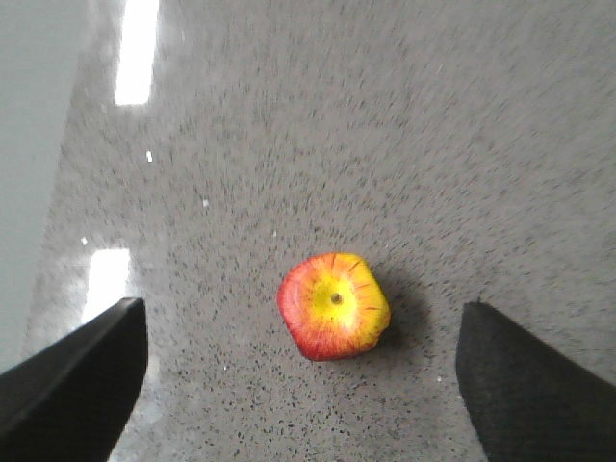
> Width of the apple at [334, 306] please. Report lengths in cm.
Approximately 5.7 centimeters.
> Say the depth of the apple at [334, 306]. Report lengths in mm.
Its depth is about 273 millimeters.
